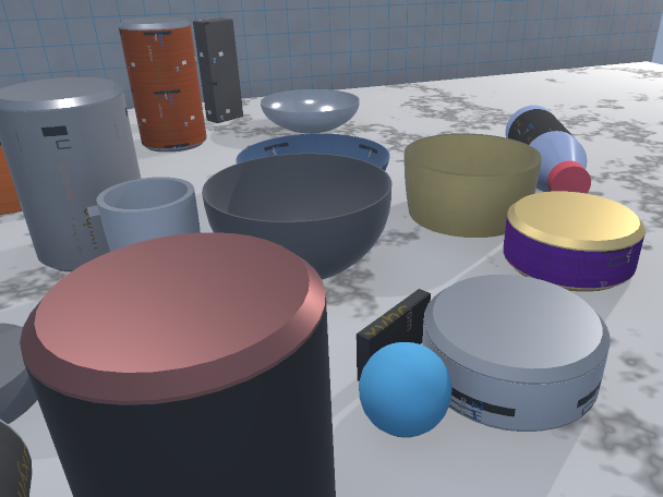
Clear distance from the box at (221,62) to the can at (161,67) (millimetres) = 49
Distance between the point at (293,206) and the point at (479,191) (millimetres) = 130
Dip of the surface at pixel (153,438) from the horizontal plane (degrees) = 90
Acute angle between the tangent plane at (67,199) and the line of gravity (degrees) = 0
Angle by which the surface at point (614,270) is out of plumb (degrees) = 0
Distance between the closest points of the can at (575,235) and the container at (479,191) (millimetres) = 6
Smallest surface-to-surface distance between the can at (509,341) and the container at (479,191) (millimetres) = 105
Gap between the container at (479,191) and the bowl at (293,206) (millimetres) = 42
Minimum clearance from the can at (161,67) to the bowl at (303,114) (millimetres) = 65
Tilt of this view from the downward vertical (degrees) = 63
